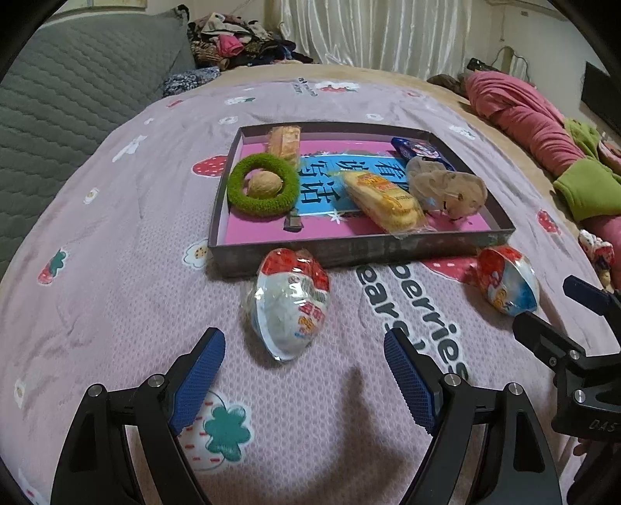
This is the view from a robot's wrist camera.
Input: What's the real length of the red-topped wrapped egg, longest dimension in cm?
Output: about 6.4 cm
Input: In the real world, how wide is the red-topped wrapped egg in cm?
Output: about 4.5 cm
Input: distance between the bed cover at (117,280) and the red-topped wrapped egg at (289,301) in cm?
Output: about 17.1 cm
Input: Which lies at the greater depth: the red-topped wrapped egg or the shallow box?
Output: the shallow box
